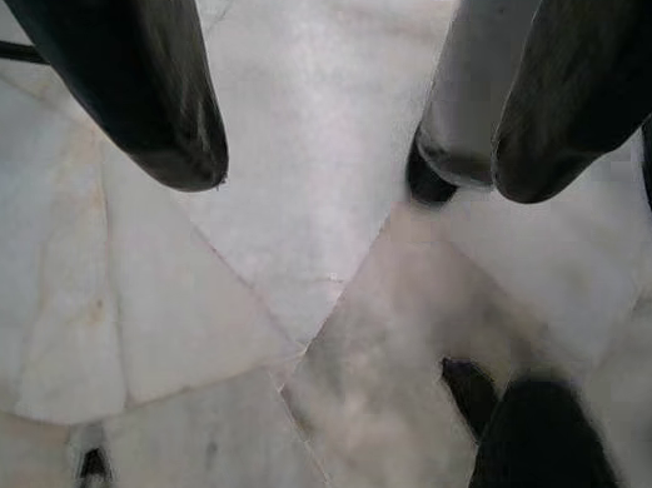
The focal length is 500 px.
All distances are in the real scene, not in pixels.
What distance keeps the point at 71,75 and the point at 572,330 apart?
61.9 centimetres

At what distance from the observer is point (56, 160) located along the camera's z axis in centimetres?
65.9

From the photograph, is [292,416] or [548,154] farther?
[292,416]

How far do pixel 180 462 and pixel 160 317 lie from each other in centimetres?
18.7

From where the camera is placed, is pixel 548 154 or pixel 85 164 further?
pixel 85 164

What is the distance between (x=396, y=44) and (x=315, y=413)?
0.46m

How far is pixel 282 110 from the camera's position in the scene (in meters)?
0.61

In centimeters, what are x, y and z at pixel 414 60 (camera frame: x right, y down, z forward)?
(10.6, -21.9, 58.4)

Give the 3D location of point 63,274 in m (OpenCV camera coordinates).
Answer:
(-0.340, 0.039, 0.661)

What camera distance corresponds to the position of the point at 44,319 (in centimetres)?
66.6

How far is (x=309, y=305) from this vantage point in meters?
0.62

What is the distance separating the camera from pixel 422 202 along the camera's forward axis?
1.945ft

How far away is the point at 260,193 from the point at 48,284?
0.31 m

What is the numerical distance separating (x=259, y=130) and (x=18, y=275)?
37.3 cm

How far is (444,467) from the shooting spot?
0.60 m

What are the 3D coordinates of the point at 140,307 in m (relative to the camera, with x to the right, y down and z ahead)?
(-0.235, 0.080, 0.647)

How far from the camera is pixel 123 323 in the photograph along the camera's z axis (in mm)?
651

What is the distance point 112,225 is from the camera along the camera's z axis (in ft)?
2.13

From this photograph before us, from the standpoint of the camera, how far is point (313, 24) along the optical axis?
60.2cm

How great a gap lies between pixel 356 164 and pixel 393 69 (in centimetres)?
12.2
